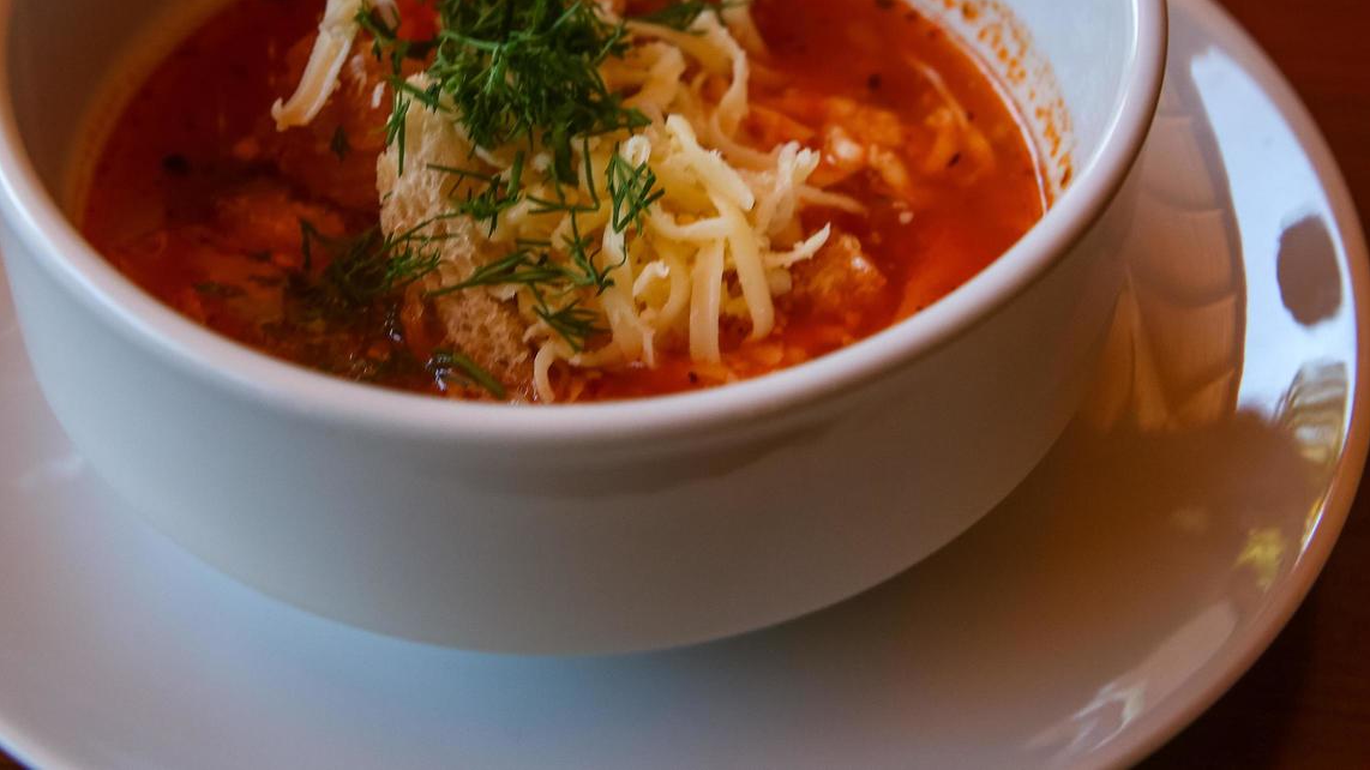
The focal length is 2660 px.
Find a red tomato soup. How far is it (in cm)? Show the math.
Position in the image: (599, 204)
Endpoints: (96, 176), (1033, 149)
Apparent size = sqrt((1033 - 96)^2 + (176 - 149)^2) = 937 px
Actual size ≈ 11.1 cm
Depth = focal length * actual size / apparent size = 2660 * 11.1 / 937 = 31.5 cm
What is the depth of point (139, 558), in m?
0.28
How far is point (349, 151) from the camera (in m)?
0.32
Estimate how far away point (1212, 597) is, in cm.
27.5
